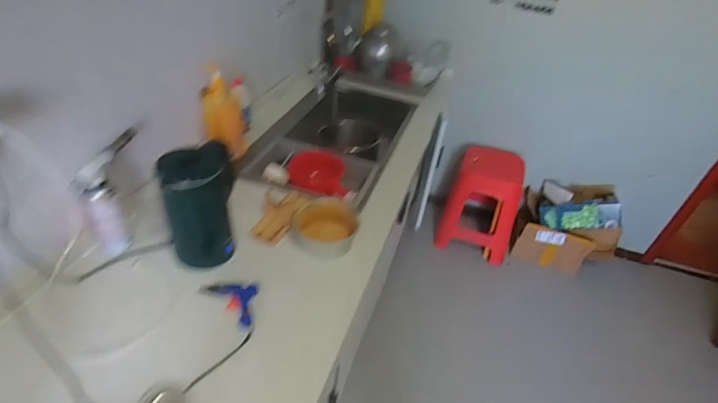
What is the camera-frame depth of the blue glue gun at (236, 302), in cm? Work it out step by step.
Opposite edges: (199, 290), (259, 290)
Physical span across the line of sight ≈ 12.8 cm
Span in pixels = 259 - 199 = 60 px
Focal length ≈ 410 px
Depth = focal length × physical span / span in pixels = 410 × 12.8 / 60 = 87.5 cm
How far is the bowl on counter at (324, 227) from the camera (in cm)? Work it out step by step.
Opposite edges: (291, 227), (358, 227)
Physical span across the line of sight ≈ 17.4 cm
Span in pixels = 358 - 291 = 67 px
Depth = focal length × physical span / span in pixels = 410 × 17.4 / 67 = 106.5 cm
